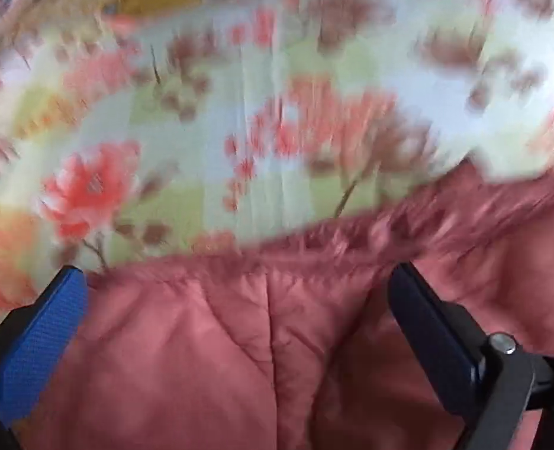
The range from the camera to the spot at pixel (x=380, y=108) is 20.5 cm.
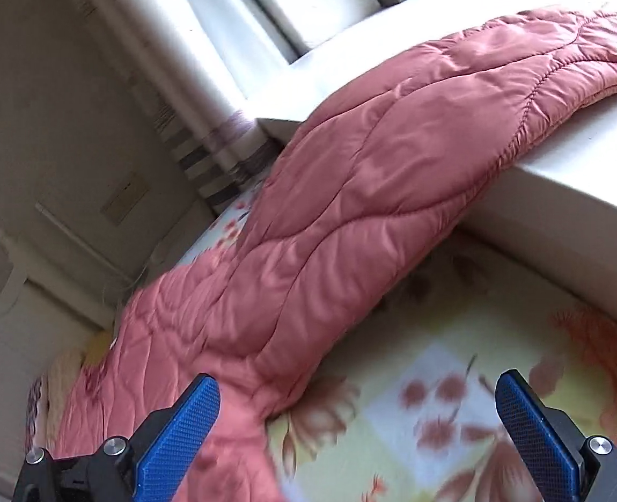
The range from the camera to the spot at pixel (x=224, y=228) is 35.9 cm.
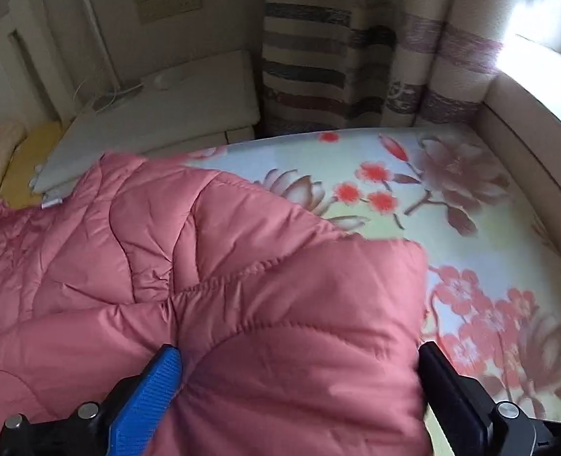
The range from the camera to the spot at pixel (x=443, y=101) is 19.7 cm.
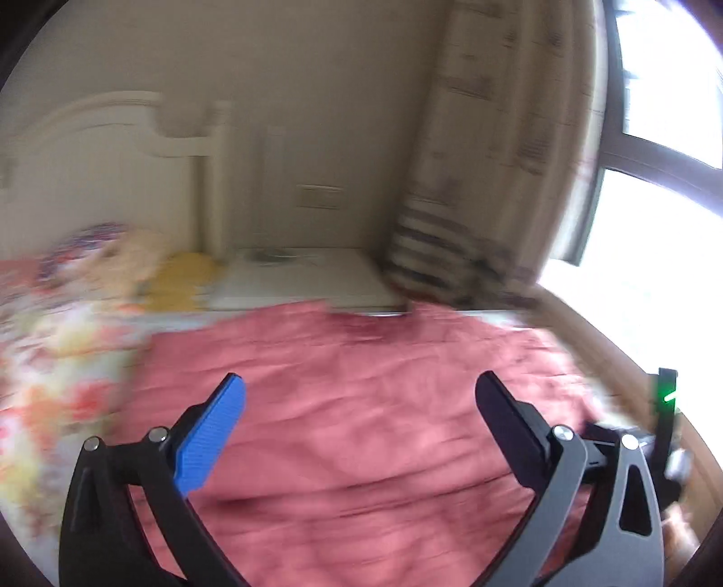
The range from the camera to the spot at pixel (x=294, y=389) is 26.1 cm.
